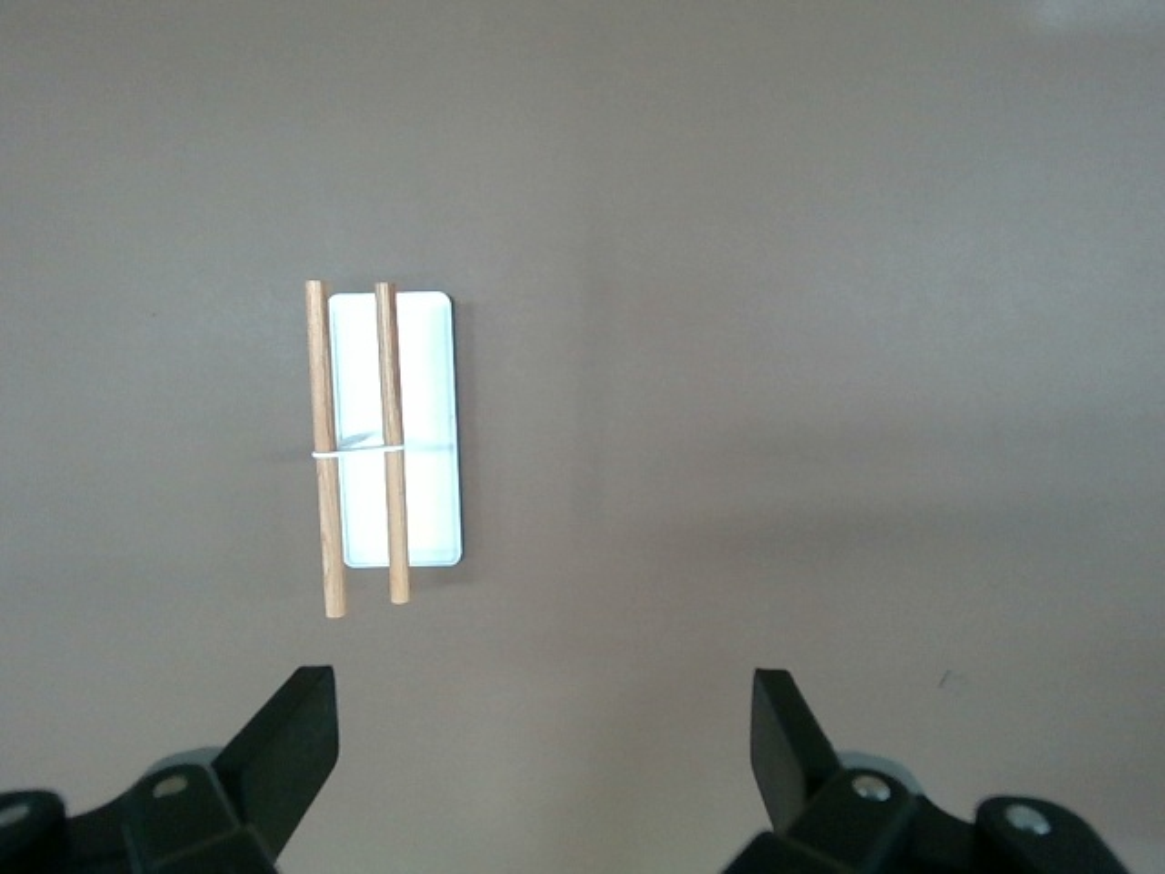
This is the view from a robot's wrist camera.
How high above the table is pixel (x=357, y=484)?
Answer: ~2.6 cm.
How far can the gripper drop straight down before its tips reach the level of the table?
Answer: ~47.2 cm.
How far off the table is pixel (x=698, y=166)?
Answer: ~0.0 cm.
